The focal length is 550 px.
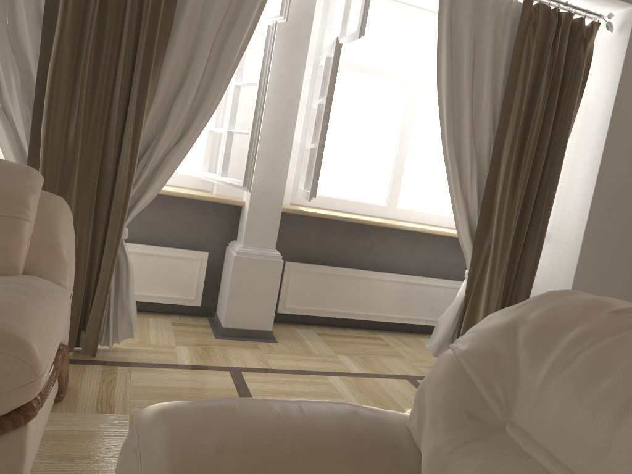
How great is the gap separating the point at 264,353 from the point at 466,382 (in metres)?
2.15

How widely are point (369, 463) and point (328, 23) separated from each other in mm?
3150

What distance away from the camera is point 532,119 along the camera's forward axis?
316cm

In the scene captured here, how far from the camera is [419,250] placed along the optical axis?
4010 millimetres

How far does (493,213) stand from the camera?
10.5ft

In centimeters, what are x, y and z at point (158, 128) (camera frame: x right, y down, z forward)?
(-77, -53, 268)

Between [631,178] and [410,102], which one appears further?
[410,102]

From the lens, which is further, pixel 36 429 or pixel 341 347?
pixel 341 347

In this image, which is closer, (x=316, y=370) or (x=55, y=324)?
(x=55, y=324)

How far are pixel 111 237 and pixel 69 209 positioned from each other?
1.32ft

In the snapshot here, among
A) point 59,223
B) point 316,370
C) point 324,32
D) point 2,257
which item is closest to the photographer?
point 2,257

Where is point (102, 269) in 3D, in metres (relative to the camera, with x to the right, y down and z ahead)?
(-1.01, 0.15, 2.58)

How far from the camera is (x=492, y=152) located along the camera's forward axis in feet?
10.4

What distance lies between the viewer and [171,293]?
3402mm

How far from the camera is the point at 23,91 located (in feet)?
8.12

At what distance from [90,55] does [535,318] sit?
2221 mm

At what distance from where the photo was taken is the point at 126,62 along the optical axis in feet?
8.15

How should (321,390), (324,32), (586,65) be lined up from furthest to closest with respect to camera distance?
1. (324,32)
2. (586,65)
3. (321,390)

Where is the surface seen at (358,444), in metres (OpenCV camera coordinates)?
(0.08, 0.40, 1.06)

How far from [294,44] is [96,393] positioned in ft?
6.89

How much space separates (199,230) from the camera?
3.50 m

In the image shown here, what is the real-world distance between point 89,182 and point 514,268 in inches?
96.7

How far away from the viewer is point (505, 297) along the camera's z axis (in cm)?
339
